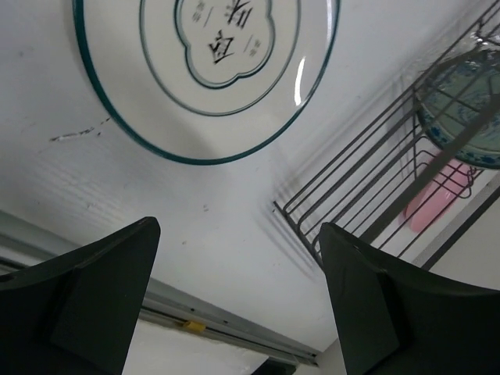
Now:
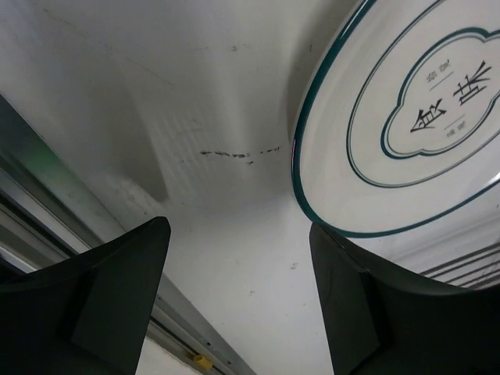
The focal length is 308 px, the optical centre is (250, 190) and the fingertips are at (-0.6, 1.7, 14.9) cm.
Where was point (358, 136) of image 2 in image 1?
[171, 82]
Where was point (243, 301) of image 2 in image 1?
[186, 256]
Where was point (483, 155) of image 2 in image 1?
[297, 60]
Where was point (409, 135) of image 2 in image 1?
[216, 66]
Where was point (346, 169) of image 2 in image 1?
[180, 111]
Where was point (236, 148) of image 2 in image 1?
[77, 127]
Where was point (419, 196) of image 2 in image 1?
[268, 110]
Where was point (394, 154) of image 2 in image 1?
[216, 85]
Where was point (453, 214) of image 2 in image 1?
[311, 114]
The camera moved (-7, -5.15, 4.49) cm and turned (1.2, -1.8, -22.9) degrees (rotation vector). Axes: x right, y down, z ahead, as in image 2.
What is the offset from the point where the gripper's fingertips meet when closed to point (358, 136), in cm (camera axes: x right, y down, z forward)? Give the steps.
Same point in image 1: (171, 82)
Lens distortion: small
Without the rotation = (171, 82) rotated by (-1.2, 1.8, 22.9) degrees = (228, 70)
Disparity in x = 228 - 358 = -130 px
Pixels from centre = 228 - 250 = -22 px
Depth = (focal length × move right - pixels from centre × move ahead) / disparity = (308 × (-7) - (-22) × 4.49) / (-130) = (-2156 - (-98.78)) / (-130) = -2057.22 / (-130) = 15.8 cm
Right of the camera = (x - centre x) × depth / focal length = (358 - 250) × 15.8 / 308 = 5.5 cm
Down from the camera = (y - centre y) × depth / focal length = (136 - 190) × 15.8 / 308 = -2.8 cm
From the fingertips = (right, down, depth) - fingertips = (5.5, -2.8, 15.8) - (-0.6, 1.7, 14.9) = (6.1, -4.5, 0.9) cm
If I closed now, would that point be between the fingertips? no
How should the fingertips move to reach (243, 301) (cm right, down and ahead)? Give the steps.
Same point in image 1: (186, 256)
Lens distortion: small
Without the rotation = (186, 256) rotated by (-1.2, 1.8, 22.9) degrees = (174, 234)
Disparity in x = 174 - 243 = -69 px
Pixels from centre = 174 - 250 = -76 px
Depth = (focal length × move right - pixels from centre × move ahead) / disparity = (308 × (-7) - (-76) × 4.49) / (-69) = (-2156 - (-341.24)) / (-69) = -1814.76 / (-69) = 26.3 cm
Right of the camera = (x - centre x) × depth / focal length = (243 - 250) × 26.3 / 308 = -0.6 cm
Down from the camera = (y - centre y) × depth / focal length = (301 - 190) × 26.3 / 308 = 9.5 cm
From the fingertips = (right, down, depth) - fingertips = (-0.6, 9.5, 26.3) - (-0.6, 1.7, 14.9) = (0.0, 7.8, 11.4) cm
If I closed now, would that point be between the fingertips? no
